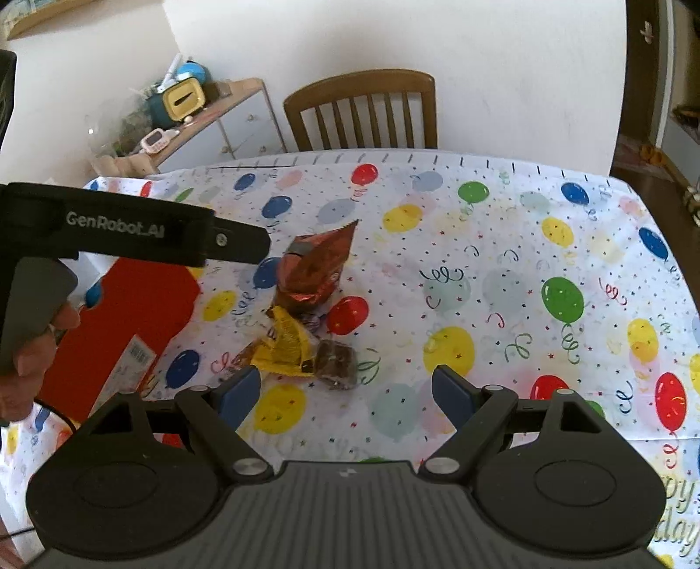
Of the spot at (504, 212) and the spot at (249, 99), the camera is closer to the spot at (504, 212).
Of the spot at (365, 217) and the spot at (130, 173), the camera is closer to the spot at (365, 217).
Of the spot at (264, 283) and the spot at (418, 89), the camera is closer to the spot at (264, 283).
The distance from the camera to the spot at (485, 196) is 354 millimetres.
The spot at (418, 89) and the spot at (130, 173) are 806 millimetres apart.
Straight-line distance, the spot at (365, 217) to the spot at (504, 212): 159 millimetres.
